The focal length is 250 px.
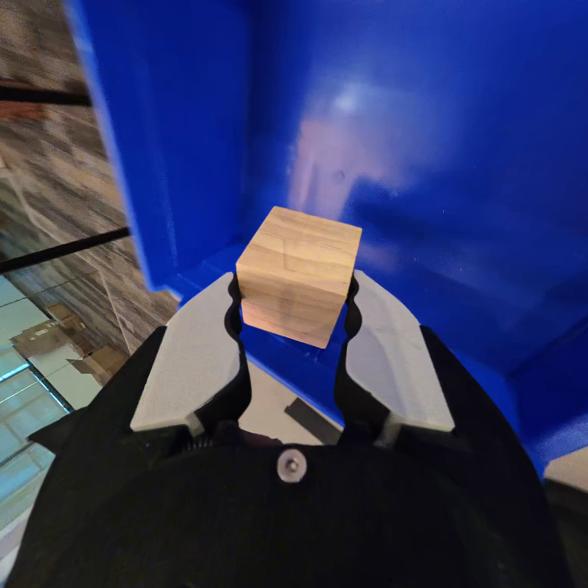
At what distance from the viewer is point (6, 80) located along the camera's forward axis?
1504 mm

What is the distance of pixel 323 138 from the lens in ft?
0.56

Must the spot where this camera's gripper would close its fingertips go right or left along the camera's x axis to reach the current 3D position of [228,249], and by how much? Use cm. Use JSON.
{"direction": "left", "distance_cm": 6.6}

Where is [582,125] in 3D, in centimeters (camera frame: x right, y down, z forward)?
(13.1, -7.6, 11.2)

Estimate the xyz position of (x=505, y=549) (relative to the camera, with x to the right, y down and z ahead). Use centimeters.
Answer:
(3.4, 4.1, 3.9)

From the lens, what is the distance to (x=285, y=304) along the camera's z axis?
0.12m

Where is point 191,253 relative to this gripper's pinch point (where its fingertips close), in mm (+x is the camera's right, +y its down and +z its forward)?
(-90, -25, 74)

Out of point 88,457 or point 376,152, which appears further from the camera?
point 376,152

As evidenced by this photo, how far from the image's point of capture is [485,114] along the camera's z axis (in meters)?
0.13

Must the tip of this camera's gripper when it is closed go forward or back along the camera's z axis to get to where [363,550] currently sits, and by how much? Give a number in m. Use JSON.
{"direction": "back", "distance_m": 0.103}

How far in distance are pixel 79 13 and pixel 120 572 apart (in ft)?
0.61

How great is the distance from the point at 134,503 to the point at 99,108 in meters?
0.17

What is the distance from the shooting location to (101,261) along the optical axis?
7.942 feet

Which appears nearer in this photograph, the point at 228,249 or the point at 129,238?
the point at 228,249

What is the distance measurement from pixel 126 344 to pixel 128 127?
13.090 feet

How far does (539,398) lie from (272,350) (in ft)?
0.56

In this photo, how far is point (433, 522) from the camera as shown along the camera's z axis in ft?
0.14

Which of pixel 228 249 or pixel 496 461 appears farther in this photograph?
pixel 228 249

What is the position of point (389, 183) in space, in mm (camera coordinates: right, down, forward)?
(64, -74, 164)

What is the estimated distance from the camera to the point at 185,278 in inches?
8.40

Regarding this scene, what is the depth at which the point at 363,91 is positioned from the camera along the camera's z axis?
14.7 centimetres

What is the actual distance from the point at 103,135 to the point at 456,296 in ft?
6.65

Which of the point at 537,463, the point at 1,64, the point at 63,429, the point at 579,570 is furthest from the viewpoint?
the point at 1,64

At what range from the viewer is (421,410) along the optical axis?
0.06 m

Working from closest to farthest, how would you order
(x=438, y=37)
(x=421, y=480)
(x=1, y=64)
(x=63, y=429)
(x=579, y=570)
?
(x=421, y=480) → (x=438, y=37) → (x=579, y=570) → (x=63, y=429) → (x=1, y=64)

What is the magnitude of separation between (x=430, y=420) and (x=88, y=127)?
2205 mm

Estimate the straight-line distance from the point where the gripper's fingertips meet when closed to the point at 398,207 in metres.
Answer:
0.09
